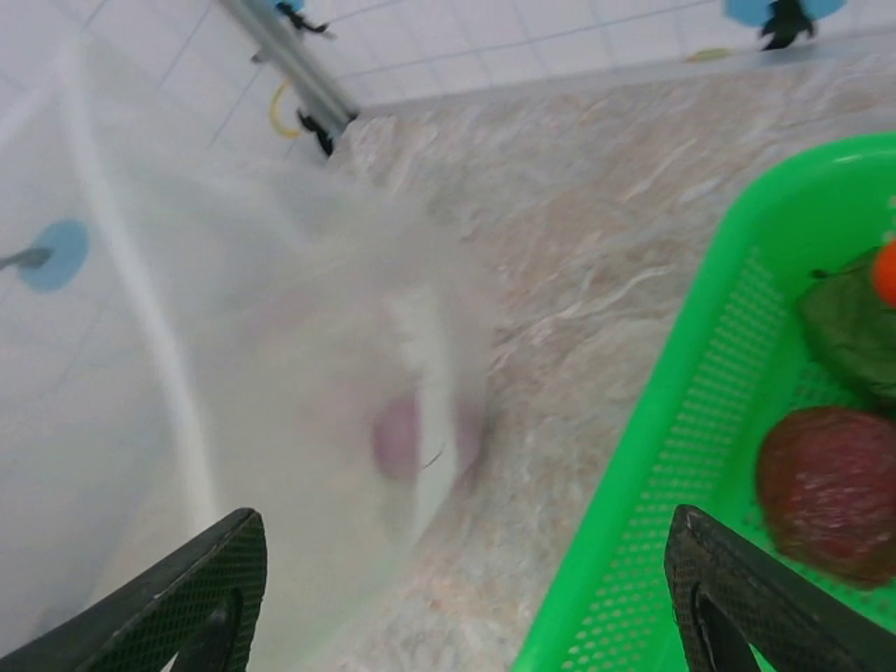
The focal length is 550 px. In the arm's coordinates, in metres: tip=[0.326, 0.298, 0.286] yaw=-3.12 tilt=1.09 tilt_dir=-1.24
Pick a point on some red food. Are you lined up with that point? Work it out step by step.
Red food: at (826, 469)
Spot straight below the gripper: (723, 626)
Offset right in the picture ≈ 0.067 m
Offset up in the picture ≈ 0.055 m
Picture right, in the arm's axes = (cos(yaw), sin(yaw)) = (cos(-3.12), sin(-3.12)) = (-1.000, -0.022)
Picture up, in the arm's axes = (-sin(yaw), cos(yaw)) = (0.022, -1.000)
Move = offset right × picture right + offset up × picture up = 0.067 × (-1.000, -0.022) + 0.055 × (0.022, -1.000) = (-0.066, -0.056) m
Goal = tip + move = (0.326, 0.298) + (-0.066, -0.056) = (0.260, 0.242) m
Length of the move = √((-0.066)² + (-0.056)²) = 0.087 m
Lined up (within 0.02 m)? 0.087 ≥ 0.02, so no
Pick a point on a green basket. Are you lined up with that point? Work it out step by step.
Green basket: at (735, 367)
Spot straight below the gripper: (723, 626)
Offset right in the picture ≈ 0.044 m
Offset up in the picture ≈ 0.123 m
Picture right, in the arm's axes = (cos(yaw), sin(yaw)) = (cos(-3.12), sin(-3.12)) = (-1.000, -0.022)
Picture up, in the arm's axes = (-sin(yaw), cos(yaw)) = (0.022, -1.000)
Move = offset right × picture right + offset up × picture up = 0.044 × (-1.000, -0.022) + 0.123 × (0.022, -1.000) = (-0.041, -0.124) m
Goal = tip + move = (0.326, 0.298) + (-0.041, -0.124) = (0.285, 0.174) m
Length of the move = √((-0.041)² + (-0.124)²) = 0.131 m
Lined up (within 0.02 m)? 0.131 ≥ 0.02, so no
